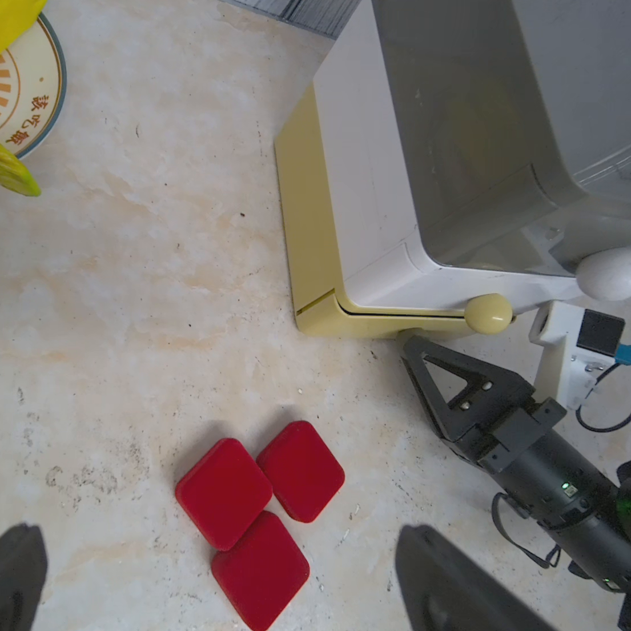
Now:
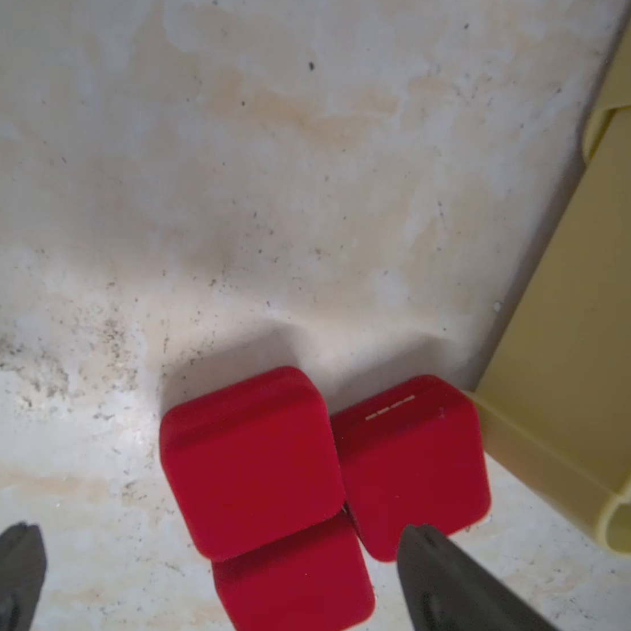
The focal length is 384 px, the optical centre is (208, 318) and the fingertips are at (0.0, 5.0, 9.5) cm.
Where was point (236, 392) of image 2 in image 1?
[199, 460]
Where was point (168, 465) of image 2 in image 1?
[183, 500]
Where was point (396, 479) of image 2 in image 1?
[291, 472]
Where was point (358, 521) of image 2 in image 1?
[282, 500]
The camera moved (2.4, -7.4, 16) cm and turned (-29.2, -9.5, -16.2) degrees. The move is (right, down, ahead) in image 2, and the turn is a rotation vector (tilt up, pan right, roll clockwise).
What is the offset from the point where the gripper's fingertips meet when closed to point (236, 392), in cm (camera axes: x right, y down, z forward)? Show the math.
Match in image 1: (199, 460)
Lens distortion: small, but non-square pixels can throw off triangulation
Estimated depth ≈ 13.8 cm
Right of the camera ≈ 1.0 cm
Down from the camera ≈ 2.5 cm
Offset = (right, down, depth) − fingertips = (1.0, 2.5, 13.8) − (0.0, 5.0, 9.5) = (1.0, -2.5, 4.3) cm
If I closed now, would that point be between the fingertips? no
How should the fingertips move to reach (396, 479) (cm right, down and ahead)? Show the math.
Match in image 1: (291, 472)
Lens distortion: small
Without the rotation = (291, 472) rotated by (29.2, 9.5, 16.2) degrees = (333, 298)
Shift in y = 298 − 479 = -181 px
Pixels from centre = 298 − 318 = -20 px
Depth = (focal length × move down − pixels from centre × move ahead) ÷ shift = (384 × (-7.4) − (-20) × 16) ÷ (-181) = (-2841.6 − (-320)) ÷ (-181) = -2521.6 ÷ (-181) = 13.9 cm
Right of the camera ≈ 6.8 cm
Down from the camera ≈ 5.4 cm
Offset = (right, down, depth) − fingertips = (6.8, 5.4, 13.9) − (0.0, 5.0, 9.5) = (6.8, 0.4, 4.4) cm
If I closed now, would that point be between the fingertips? no
